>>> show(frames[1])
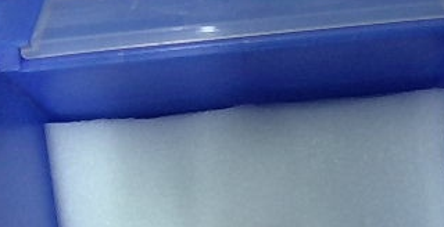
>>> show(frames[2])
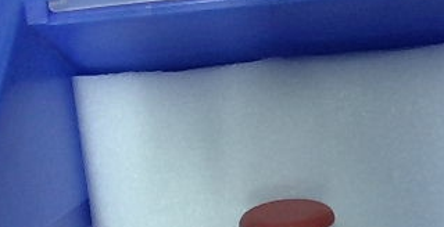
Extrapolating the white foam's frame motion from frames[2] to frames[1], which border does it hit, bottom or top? bottom
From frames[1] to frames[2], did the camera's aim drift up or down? down
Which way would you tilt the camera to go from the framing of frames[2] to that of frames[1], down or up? up
